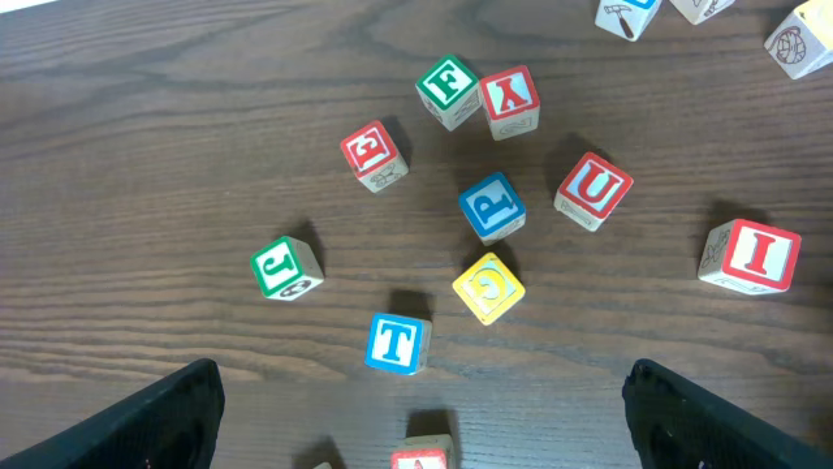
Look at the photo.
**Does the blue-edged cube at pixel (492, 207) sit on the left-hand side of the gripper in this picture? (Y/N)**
N

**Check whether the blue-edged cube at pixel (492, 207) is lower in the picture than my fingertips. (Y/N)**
N.

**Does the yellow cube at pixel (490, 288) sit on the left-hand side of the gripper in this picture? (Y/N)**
N

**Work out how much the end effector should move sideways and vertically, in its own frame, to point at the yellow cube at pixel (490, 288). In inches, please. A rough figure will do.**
It's 2in to the right and 2in down.

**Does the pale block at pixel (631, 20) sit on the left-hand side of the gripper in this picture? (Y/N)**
N

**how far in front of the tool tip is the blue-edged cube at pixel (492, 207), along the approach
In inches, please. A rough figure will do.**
Still 6in.

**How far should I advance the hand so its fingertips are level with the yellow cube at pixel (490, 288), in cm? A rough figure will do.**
13cm in the pointing direction.

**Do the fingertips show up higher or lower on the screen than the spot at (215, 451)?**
The fingertips are higher in the frame.

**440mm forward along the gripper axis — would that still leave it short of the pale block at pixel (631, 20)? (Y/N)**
N

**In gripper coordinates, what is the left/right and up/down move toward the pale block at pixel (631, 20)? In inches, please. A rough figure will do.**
The gripper should go 5in to the right and 3in up.

